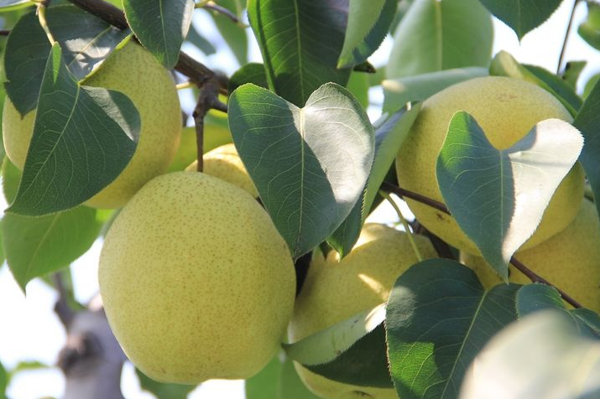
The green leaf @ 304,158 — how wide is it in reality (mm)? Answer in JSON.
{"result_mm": 63}
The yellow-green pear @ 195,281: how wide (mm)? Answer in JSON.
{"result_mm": 84}
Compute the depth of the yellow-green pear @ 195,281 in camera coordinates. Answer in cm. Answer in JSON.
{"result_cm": 59.0}
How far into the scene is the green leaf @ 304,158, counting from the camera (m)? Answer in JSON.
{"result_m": 0.556}
